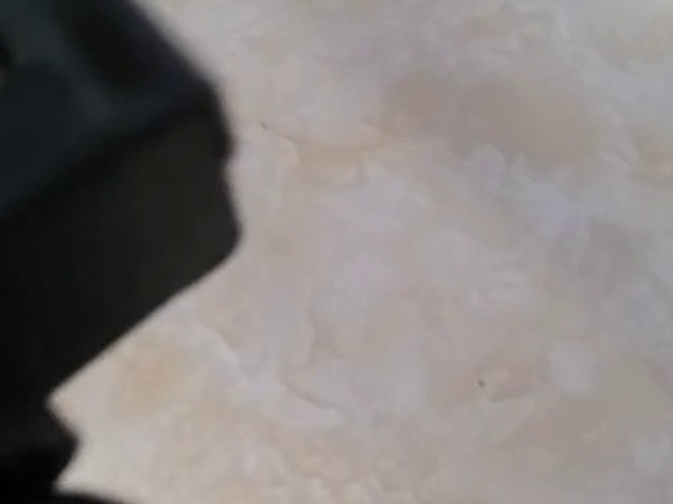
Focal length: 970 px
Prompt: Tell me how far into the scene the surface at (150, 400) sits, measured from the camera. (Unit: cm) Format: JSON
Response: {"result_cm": 29.7}

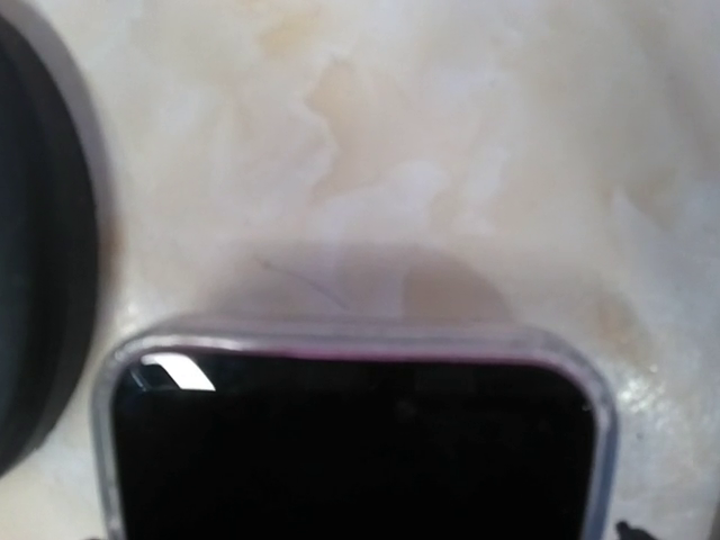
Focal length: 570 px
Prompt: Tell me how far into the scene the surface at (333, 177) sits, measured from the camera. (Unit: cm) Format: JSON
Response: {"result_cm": 9.5}

